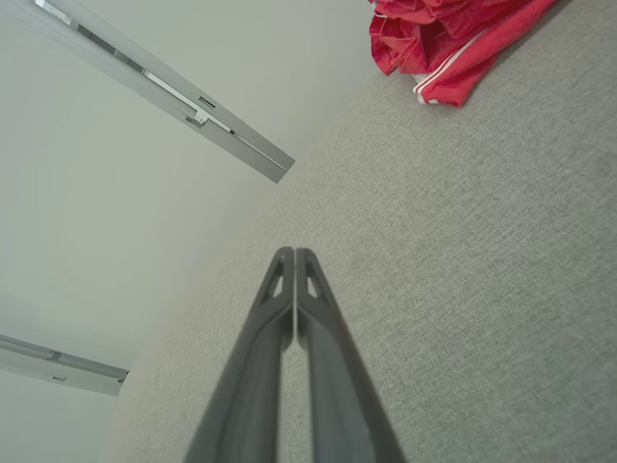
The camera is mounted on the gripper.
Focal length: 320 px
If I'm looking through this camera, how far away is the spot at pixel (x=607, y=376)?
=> 121 mm
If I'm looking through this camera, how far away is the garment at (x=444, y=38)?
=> 246 mm
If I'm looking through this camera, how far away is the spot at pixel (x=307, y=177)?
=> 375 mm
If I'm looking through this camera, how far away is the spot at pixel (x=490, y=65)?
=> 228 mm
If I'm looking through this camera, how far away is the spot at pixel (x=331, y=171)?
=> 331 mm
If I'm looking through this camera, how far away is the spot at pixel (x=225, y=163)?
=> 734 mm
